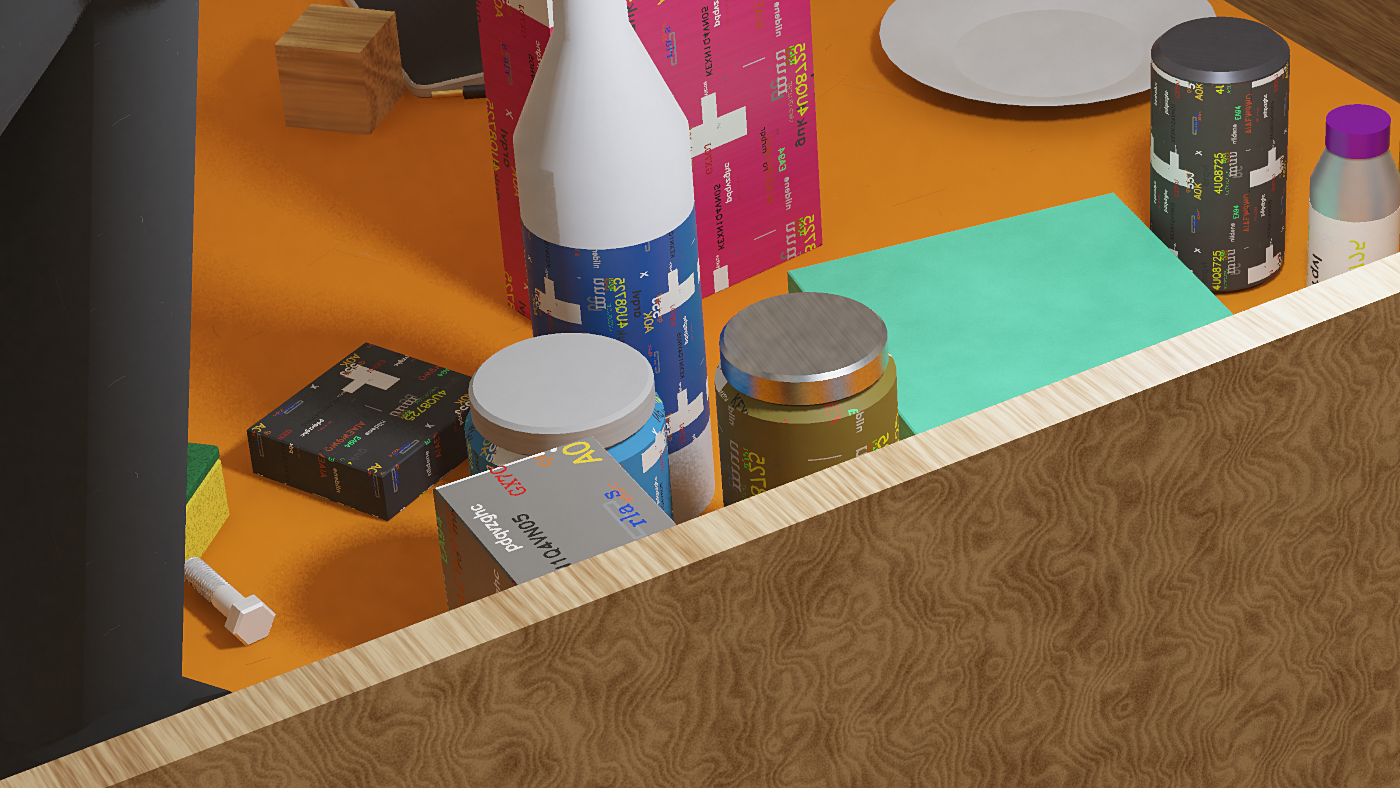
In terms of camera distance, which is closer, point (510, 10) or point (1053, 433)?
point (1053, 433)

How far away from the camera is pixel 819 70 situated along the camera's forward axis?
197.6 centimetres

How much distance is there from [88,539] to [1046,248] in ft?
2.09

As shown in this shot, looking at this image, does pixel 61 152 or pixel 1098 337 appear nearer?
pixel 61 152

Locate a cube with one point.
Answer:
(340, 69)

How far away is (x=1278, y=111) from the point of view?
1.70 metres

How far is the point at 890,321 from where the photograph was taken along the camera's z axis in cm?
168.5

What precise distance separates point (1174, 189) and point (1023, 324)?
0.11 m

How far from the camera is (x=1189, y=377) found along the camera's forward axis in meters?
1.14

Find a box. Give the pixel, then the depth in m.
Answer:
[367,432], 1.646 m

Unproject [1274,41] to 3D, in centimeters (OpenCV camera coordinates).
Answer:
(27.4, -16.8, 170.7)

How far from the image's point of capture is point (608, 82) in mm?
1500

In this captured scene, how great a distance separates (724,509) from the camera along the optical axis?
109.2 centimetres

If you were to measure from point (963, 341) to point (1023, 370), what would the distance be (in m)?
0.04

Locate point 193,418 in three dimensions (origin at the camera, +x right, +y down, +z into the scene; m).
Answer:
(-0.243, 0.012, 1.713)

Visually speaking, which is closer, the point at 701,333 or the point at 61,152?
the point at 61,152

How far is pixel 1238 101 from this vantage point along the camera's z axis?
5.540 ft

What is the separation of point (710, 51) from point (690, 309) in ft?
0.64

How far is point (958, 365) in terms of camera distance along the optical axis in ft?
5.41
